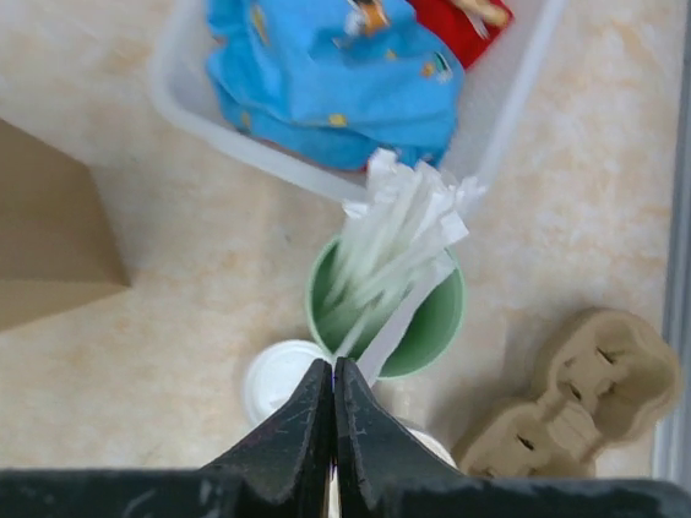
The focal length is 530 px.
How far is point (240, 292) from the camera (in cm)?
48.7
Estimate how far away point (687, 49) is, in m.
0.541
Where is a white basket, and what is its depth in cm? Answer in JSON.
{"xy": [501, 77], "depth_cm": 42.9}
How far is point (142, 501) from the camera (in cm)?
3.2
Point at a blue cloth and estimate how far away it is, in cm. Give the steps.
Location: (338, 80)
Edges: (213, 82), (461, 82)
Size in the image = 461 - 213 = 248 px
Physical size: about 20.3 cm
Distance from the camera = focal length * physical size / size in the image = 530 * 20.3 / 248 = 43.4 cm
